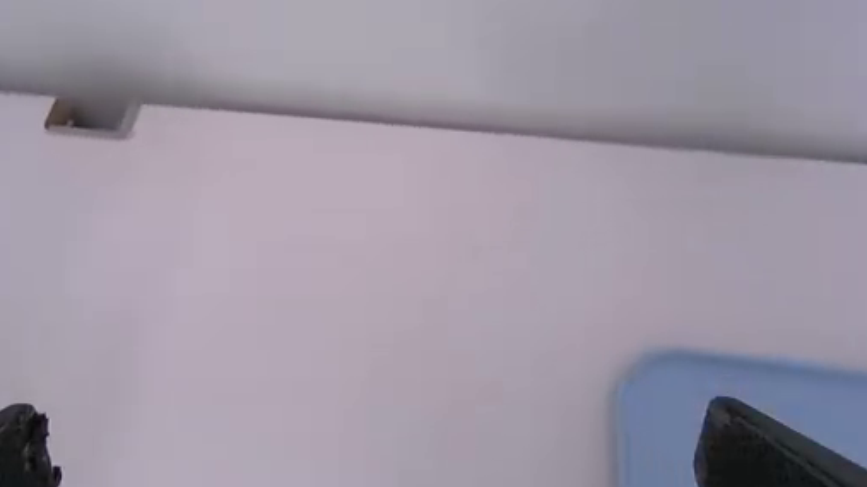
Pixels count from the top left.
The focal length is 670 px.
Input: My fingers vs the blue tray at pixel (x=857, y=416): how far apart, left to right?
[A] right: 26 cm
[B] left: 26 cm
Output: A
Input: What is the forward (approach-axis) distance from the jaw tips to the blue tray?
[A] 11 cm
[B] 20 cm
Output: B
